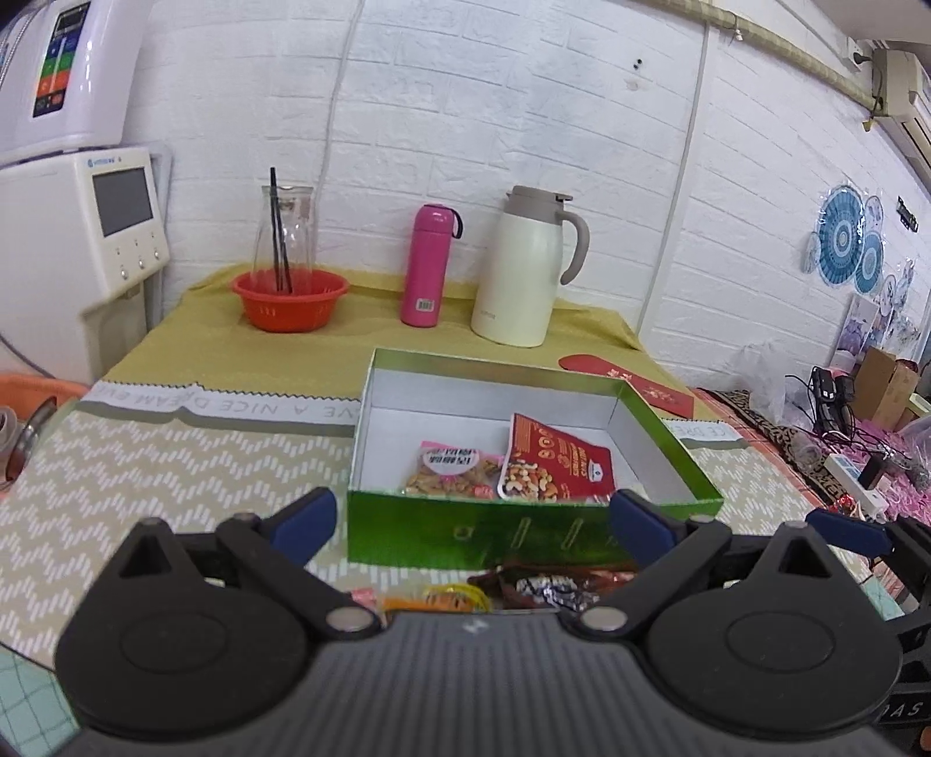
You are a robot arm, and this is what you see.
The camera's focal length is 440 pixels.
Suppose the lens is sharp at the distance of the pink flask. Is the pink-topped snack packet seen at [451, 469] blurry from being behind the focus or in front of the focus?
in front of the focus
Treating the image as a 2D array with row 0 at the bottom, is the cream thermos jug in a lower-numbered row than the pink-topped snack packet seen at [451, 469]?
no
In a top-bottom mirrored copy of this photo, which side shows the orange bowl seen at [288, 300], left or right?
left
